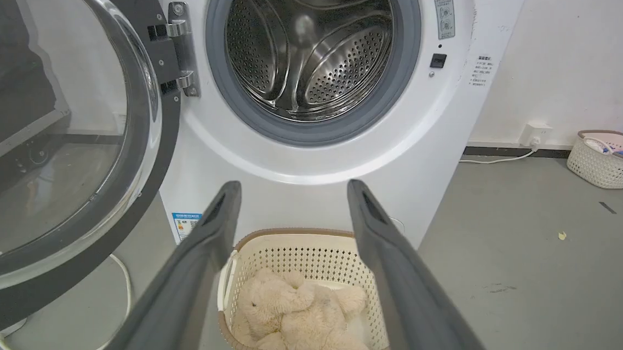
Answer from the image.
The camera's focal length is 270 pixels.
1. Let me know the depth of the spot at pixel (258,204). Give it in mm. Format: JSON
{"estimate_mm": 576}
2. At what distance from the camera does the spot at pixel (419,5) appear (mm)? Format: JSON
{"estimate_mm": 395}
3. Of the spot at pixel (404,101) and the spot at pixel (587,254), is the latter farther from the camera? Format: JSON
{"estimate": true}
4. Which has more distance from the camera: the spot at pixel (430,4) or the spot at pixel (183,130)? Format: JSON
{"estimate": "spot at pixel (183,130)"}
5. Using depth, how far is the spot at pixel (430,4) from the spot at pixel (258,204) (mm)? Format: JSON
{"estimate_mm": 471}
